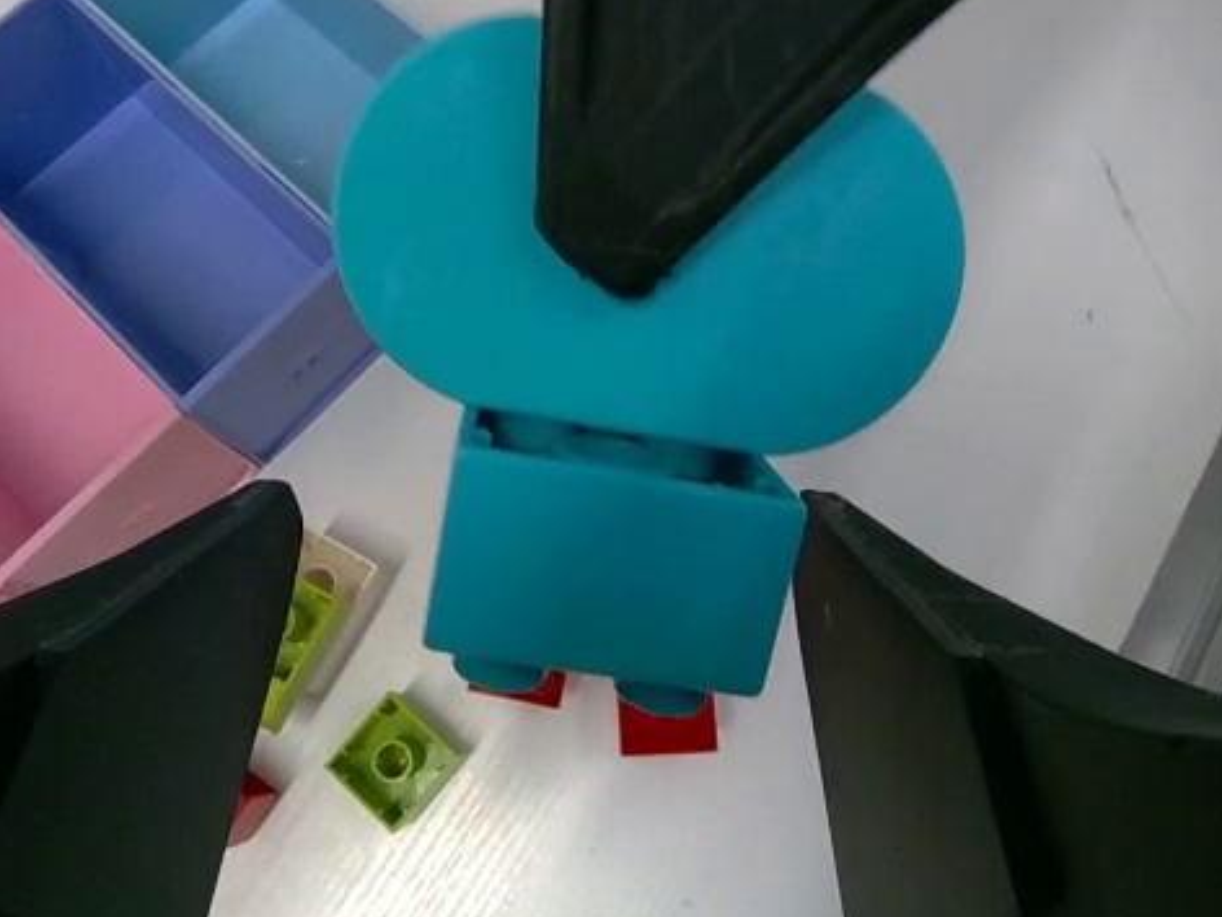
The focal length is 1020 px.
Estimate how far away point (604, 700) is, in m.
0.35
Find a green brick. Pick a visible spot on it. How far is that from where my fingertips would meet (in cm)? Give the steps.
Where the fingertips would meet: at (530, 514), depth: about 14.9 cm
Green brick: at (397, 760), depth: about 33.6 cm
Ahead = object depth - fingertip depth = 33.6 - 14.9 = 18.7 cm
Right of the fingertips: about -5.2 cm
Down from the fingertips: about 10.2 cm
Straight-line distance = sqrt(ahead^2 + right^2 + down^2) = sqrt(18.7^2 + (-5.2)^2 + 10.2^2) = 21.9 cm
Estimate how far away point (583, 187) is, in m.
0.09
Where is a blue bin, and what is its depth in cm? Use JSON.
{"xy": [270, 34], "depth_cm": 43.8}
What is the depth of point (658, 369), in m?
0.10
